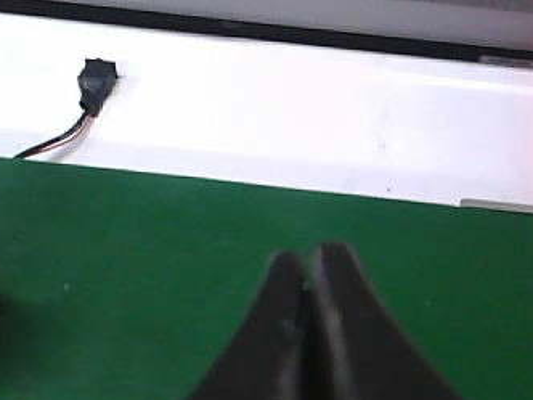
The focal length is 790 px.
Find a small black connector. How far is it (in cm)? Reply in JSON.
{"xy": [100, 74], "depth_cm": 51.4}
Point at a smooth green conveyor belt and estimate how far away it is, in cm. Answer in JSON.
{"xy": [124, 275], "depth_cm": 35.3}
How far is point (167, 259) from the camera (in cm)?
35.9
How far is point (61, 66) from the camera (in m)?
0.54
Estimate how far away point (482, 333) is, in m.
0.34
